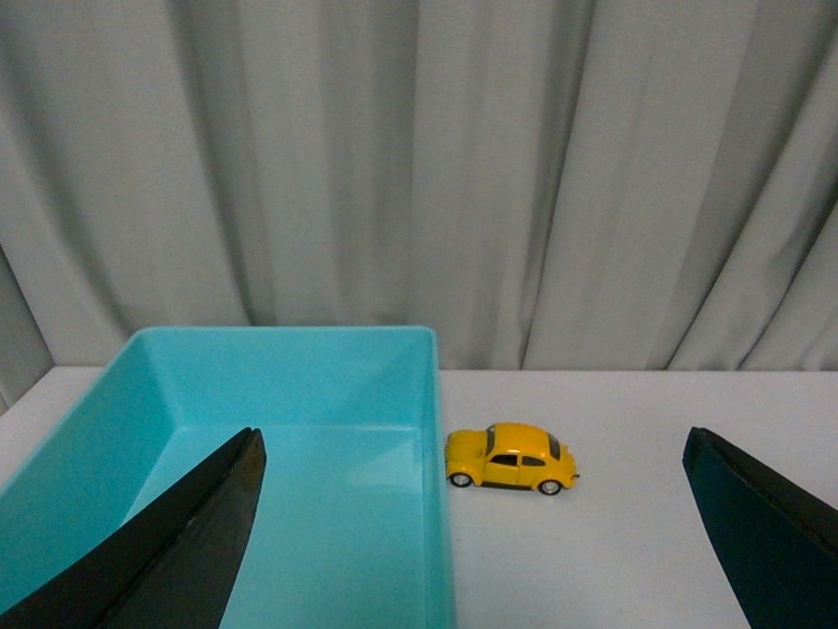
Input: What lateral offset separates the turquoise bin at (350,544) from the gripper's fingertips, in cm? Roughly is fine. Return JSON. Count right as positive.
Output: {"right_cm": -6}
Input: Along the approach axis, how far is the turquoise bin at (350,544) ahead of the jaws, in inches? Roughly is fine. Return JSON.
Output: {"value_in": 6}
